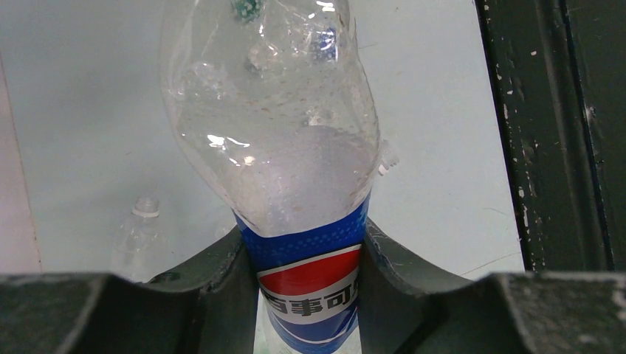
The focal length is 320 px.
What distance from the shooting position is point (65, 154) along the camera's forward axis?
50.0 cm

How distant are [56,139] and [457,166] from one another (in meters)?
0.591

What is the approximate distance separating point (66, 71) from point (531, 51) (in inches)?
24.44

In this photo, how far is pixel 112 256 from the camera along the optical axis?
47.9cm

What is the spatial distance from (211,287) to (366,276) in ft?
0.164

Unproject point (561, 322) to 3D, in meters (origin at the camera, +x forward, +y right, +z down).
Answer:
(0.031, 0.024, 0.014)

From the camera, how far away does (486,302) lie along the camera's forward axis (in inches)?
1.40

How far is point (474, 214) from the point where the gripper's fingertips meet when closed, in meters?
0.230

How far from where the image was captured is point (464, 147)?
313mm

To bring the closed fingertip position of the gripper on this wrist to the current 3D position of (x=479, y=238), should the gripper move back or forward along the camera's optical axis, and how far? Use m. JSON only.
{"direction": "forward", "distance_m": 0.164}

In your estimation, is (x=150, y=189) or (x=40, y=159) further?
(x=40, y=159)

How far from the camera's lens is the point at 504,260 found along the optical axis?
12.10 inches

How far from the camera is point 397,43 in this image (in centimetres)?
32.8

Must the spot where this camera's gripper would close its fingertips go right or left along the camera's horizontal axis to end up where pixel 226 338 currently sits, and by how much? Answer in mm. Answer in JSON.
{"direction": "left", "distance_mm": 18}

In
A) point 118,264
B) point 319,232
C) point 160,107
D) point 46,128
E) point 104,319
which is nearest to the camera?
point 104,319

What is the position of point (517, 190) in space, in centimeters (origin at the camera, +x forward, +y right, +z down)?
(30.0, 19.2, 1.2)

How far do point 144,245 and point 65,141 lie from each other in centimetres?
22.4

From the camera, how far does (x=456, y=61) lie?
1.020 ft

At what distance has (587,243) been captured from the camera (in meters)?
0.282

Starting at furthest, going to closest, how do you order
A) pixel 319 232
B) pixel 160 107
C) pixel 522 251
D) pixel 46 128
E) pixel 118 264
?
pixel 46 128
pixel 118 264
pixel 160 107
pixel 522 251
pixel 319 232

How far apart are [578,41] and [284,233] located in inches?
13.01

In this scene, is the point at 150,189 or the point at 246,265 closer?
the point at 246,265

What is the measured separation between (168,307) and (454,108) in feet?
1.062

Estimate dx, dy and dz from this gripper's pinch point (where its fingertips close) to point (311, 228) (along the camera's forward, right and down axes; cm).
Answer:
(-6.0, 0.1, -0.3)

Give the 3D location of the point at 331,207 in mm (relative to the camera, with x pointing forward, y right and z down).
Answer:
(88, 4, 8)

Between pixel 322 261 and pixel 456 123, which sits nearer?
pixel 322 261

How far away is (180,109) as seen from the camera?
3.05 inches
